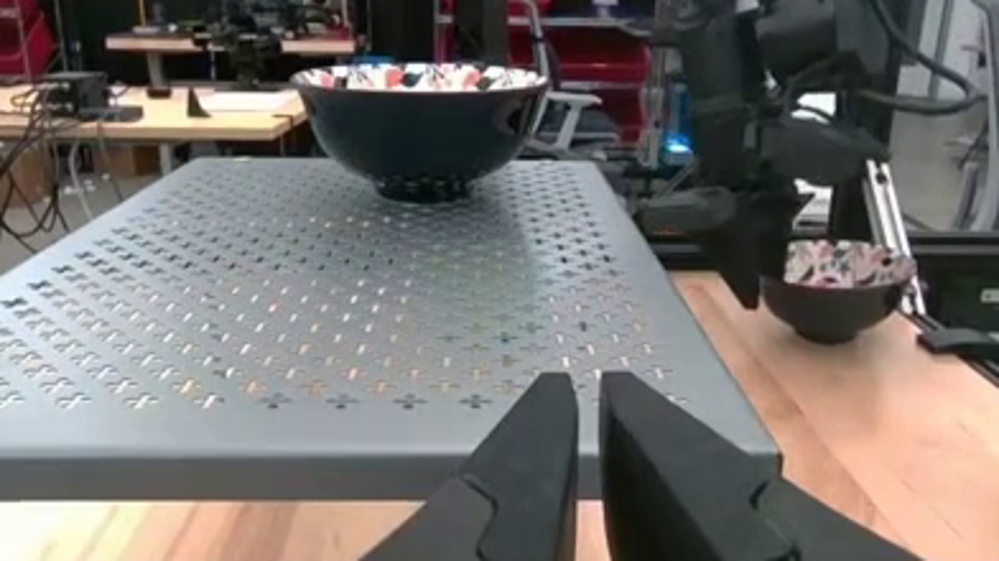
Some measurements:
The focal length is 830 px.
To head to the dark blue bowl at pixel x=421, y=138, should the grey perforated tray at pixel x=273, y=340 move down or up in the image?
(A) down (B) up
B

Should the gripper move right or left so that it ends up closer to the dark blue bowl at pixel x=421, y=138?
(A) left (B) right
A

The grey perforated tray at pixel x=273, y=340 left or right of gripper?
(A) right (B) left
B

Camera-relative depth: does the grey perforated tray at pixel x=273, y=340 move closer or farther to get to the dark blue bowl at pixel x=421, y=138?
(A) farther (B) closer
A

